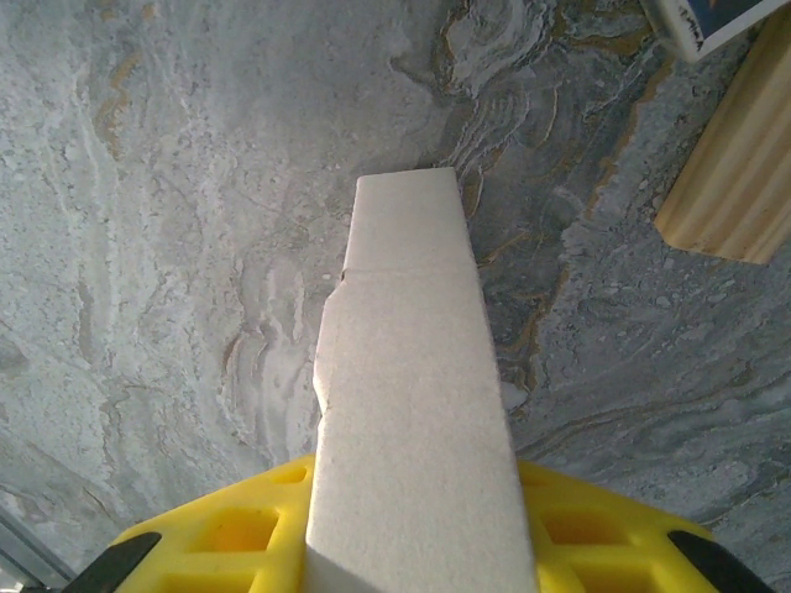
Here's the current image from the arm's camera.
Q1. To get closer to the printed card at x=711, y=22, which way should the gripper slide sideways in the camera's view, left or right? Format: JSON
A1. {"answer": "right"}

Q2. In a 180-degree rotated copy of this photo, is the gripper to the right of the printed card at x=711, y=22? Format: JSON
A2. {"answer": "yes"}

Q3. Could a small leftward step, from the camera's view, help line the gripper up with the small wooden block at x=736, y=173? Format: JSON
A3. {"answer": "no"}

